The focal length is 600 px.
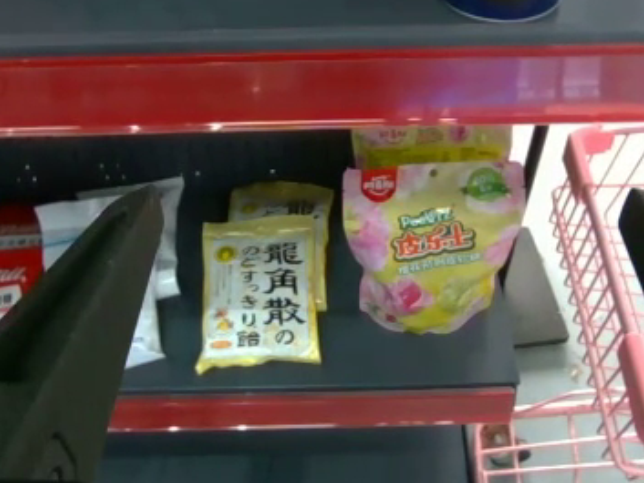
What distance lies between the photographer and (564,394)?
41.90 inches

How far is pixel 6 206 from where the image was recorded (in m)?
0.788

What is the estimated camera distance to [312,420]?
66.9 centimetres

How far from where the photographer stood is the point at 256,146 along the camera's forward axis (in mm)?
794

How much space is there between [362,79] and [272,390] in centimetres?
43.4

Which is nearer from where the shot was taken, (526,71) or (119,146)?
(526,71)

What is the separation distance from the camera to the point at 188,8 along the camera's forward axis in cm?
32.5

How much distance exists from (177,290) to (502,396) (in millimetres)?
393

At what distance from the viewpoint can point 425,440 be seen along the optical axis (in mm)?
1003

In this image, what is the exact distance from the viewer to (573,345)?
1.229 m

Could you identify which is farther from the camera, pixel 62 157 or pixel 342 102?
pixel 62 157

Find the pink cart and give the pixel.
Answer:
(619, 319)

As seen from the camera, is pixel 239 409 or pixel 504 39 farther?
pixel 239 409

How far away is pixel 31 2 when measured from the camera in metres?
0.338

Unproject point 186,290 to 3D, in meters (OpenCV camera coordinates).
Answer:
(-0.161, 0.059, 0.727)

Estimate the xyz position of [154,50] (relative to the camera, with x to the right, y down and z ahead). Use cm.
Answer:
(-8.4, -9.6, 30.1)

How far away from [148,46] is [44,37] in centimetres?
5.6

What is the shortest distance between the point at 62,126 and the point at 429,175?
0.355 metres
